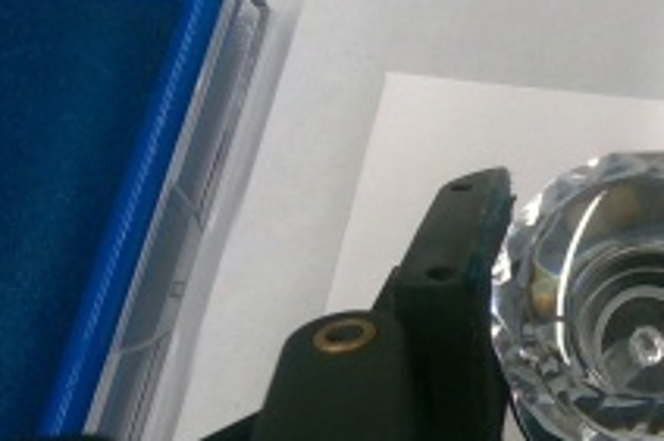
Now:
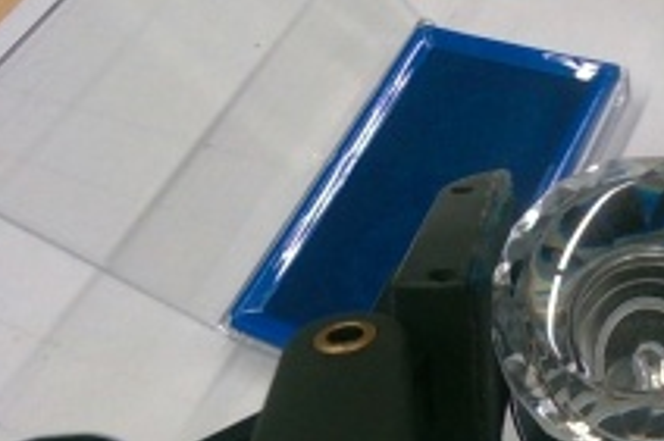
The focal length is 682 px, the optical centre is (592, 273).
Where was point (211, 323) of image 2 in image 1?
out of view
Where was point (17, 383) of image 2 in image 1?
out of view
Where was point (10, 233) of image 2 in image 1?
out of view
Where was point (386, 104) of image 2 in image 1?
out of view
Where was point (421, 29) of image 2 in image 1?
out of view
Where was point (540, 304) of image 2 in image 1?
moved
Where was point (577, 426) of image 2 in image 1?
moved
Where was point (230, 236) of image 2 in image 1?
out of view
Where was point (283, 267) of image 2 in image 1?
out of view
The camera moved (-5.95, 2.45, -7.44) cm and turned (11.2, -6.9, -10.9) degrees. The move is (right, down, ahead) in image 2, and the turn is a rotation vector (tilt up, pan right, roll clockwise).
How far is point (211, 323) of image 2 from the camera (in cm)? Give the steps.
Match in image 1: out of view, so can't triangulate
Depth by eye ≈ 23.1 cm
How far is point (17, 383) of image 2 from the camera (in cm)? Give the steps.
Match in image 1: out of view, so can't triangulate
Depth by eye ≈ 23.1 cm
